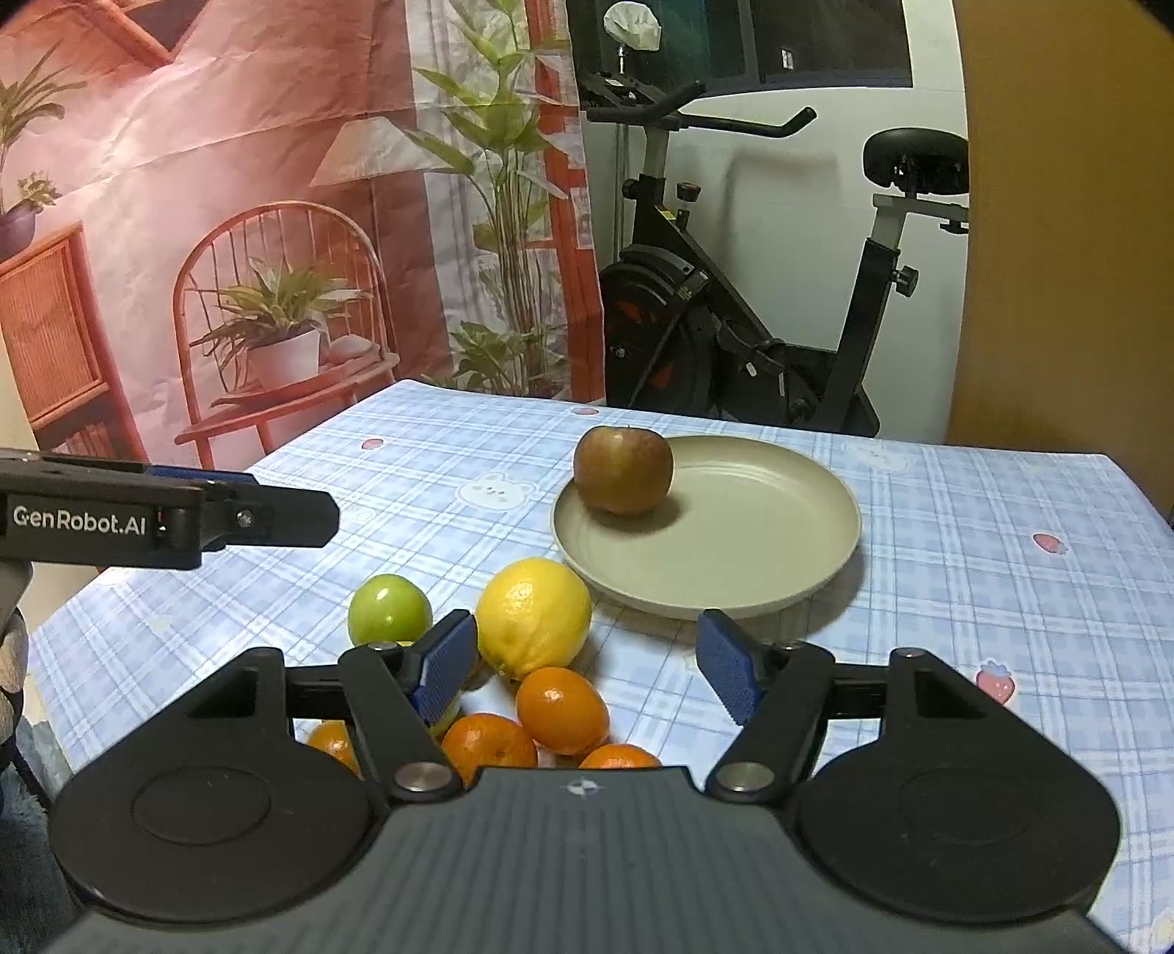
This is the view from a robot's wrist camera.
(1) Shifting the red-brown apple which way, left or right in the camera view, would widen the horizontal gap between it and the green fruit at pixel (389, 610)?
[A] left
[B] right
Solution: [B] right
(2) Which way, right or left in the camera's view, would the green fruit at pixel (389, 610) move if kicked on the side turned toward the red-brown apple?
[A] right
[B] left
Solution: [B] left
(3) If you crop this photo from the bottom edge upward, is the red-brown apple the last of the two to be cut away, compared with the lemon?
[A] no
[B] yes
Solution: [B] yes
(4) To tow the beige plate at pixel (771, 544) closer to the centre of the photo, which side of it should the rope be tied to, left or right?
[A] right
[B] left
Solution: [B] left
